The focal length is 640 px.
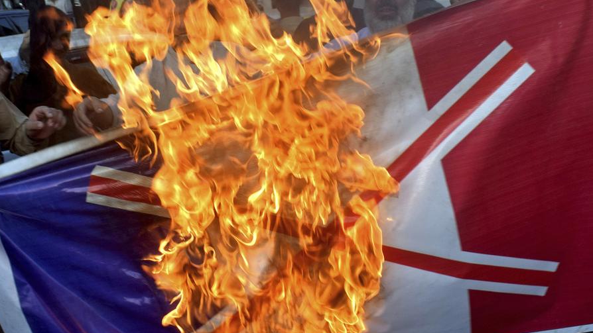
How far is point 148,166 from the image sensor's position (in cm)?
255

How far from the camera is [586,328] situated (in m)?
2.73

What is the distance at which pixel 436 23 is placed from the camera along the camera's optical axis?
266 centimetres

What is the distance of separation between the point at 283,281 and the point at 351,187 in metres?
0.47

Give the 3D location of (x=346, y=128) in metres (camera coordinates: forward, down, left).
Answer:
(2.66, -0.16, -0.21)

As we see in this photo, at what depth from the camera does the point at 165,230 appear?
2.57 meters

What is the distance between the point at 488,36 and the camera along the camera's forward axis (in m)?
2.59

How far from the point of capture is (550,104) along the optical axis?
2.54m

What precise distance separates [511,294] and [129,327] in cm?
154

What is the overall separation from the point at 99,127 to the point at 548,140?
76.0 inches

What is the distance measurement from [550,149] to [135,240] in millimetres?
1678

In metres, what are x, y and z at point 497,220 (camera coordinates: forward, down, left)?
(2.59, 0.22, -0.80)

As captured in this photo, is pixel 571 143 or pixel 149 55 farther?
pixel 149 55

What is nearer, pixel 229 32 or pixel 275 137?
pixel 275 137

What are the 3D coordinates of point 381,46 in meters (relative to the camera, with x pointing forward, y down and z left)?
(2.70, -0.51, -0.36)

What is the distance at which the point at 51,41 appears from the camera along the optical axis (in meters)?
4.46

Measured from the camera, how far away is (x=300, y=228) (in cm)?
259

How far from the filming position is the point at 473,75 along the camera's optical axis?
8.52ft

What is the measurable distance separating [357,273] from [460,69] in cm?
92

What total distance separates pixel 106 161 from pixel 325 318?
1.07 m

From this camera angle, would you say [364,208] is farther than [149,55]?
No
